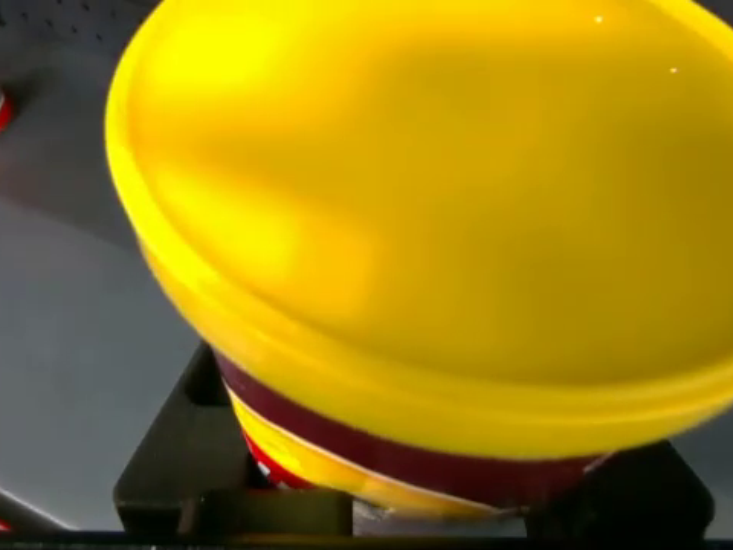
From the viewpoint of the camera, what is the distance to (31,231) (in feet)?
0.94

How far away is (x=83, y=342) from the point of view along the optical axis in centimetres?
25.0

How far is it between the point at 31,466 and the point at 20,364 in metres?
0.05

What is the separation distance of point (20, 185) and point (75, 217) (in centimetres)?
4.9

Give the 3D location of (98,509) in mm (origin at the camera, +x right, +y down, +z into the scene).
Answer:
(-113, 99, 208)

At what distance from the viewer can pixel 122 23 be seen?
1.148ft

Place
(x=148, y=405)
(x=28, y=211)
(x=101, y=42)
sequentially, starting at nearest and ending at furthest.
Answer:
(x=148, y=405)
(x=28, y=211)
(x=101, y=42)

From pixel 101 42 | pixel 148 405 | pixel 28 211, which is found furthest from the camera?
pixel 101 42

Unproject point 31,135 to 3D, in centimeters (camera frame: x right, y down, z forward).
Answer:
(-23.0, -9.6, 33.4)

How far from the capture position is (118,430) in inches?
8.95

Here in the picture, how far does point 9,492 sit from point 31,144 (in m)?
0.23

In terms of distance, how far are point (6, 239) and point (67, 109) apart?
0.393 feet

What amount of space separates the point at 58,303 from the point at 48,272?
2.3cm

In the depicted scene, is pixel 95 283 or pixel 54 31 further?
pixel 54 31

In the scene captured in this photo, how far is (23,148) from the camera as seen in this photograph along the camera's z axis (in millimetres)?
326

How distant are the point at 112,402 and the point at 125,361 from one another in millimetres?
22

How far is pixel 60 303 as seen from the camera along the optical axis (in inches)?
10.31

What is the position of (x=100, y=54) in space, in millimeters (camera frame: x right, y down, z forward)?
(-209, -173, 385)

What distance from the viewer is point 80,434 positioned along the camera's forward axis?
224 millimetres

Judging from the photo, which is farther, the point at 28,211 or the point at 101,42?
the point at 101,42

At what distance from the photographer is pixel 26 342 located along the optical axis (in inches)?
9.73

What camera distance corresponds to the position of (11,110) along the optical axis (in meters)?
0.35

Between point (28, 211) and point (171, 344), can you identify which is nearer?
point (171, 344)
